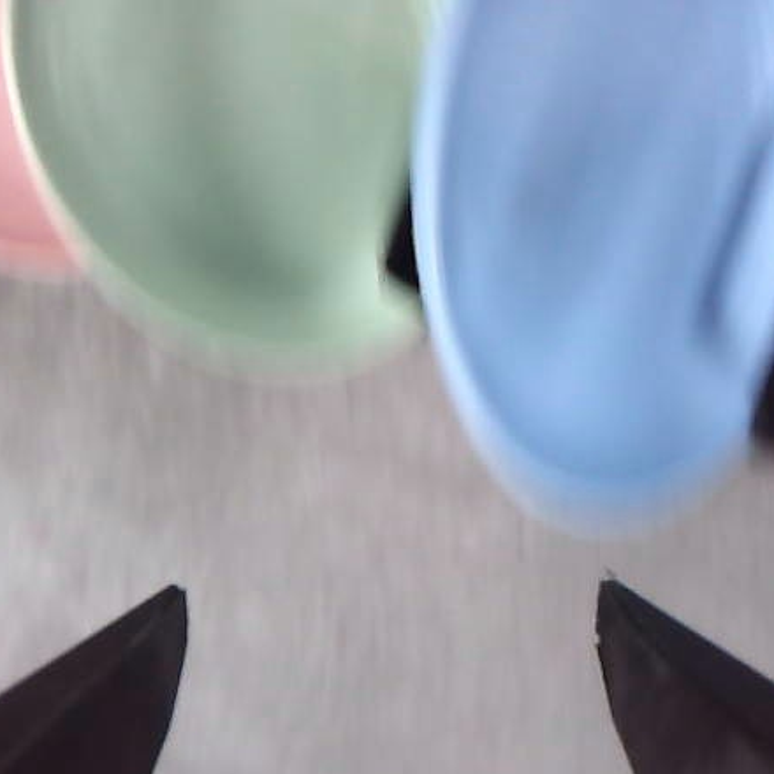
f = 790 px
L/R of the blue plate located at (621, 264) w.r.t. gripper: Right.
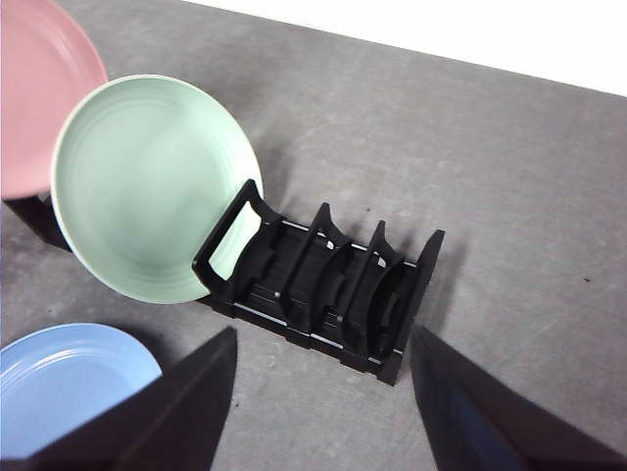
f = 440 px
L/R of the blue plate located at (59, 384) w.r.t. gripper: Left.
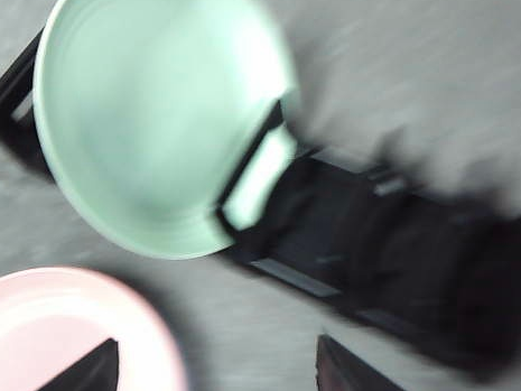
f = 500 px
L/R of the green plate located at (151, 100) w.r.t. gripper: Left.
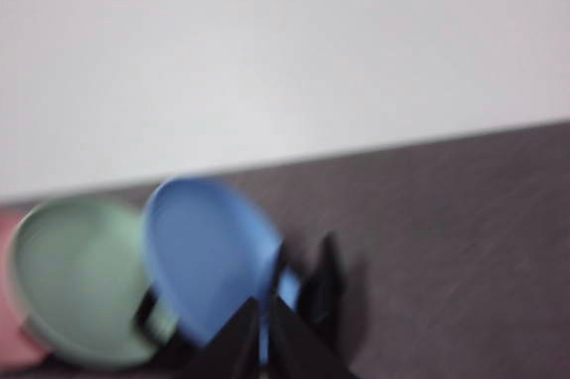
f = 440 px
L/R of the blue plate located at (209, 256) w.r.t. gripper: Left.
